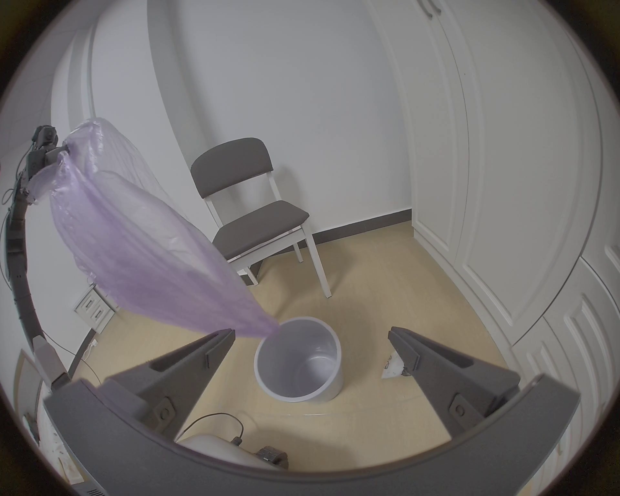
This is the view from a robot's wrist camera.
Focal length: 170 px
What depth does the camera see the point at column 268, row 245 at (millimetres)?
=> 565 mm
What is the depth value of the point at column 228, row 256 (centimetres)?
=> 49.8 cm
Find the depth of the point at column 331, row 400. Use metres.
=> 0.421 m
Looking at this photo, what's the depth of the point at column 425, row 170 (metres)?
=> 0.610 m
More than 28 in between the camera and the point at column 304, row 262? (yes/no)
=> Yes
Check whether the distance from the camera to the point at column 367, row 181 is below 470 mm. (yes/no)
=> No
